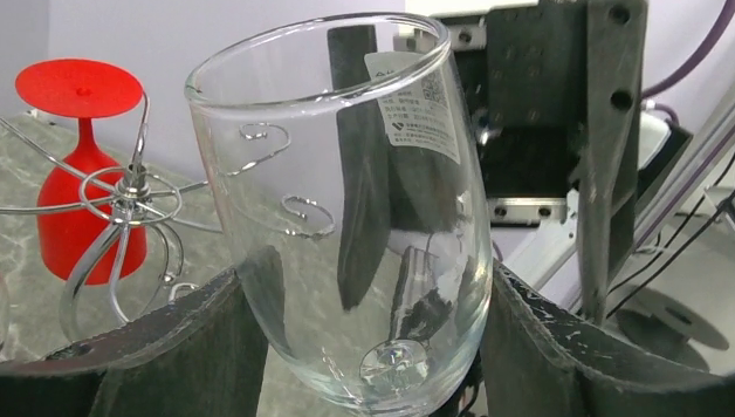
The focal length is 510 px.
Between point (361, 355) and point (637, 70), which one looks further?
point (637, 70)

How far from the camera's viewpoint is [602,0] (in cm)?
18.3

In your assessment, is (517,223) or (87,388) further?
(517,223)

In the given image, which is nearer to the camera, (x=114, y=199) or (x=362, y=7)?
(x=114, y=199)

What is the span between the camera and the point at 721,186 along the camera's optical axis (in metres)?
0.670

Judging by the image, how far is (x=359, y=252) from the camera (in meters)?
0.085

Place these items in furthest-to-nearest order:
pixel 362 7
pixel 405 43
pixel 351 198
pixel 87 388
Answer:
pixel 362 7, pixel 405 43, pixel 351 198, pixel 87 388

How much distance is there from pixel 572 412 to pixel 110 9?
920mm

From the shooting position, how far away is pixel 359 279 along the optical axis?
3.43 inches

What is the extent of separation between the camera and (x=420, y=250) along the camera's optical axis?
0.088 m

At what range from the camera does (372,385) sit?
9.8 cm

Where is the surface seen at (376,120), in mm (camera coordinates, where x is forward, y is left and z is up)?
(75, -1, 13)

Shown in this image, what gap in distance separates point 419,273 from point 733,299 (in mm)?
1277

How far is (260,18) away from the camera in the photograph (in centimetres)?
76.2

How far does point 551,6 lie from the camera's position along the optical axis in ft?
0.646

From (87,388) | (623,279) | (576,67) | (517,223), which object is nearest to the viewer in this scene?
(87,388)

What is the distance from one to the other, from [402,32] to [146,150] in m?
0.914

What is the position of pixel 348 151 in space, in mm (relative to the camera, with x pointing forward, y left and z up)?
(76, 3, 8)

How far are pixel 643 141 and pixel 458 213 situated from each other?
0.466 meters

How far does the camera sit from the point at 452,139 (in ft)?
0.281

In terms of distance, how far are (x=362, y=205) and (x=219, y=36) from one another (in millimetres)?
790

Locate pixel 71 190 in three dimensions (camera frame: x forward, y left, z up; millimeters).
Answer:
(395, 223, 14)

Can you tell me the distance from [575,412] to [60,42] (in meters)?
0.995
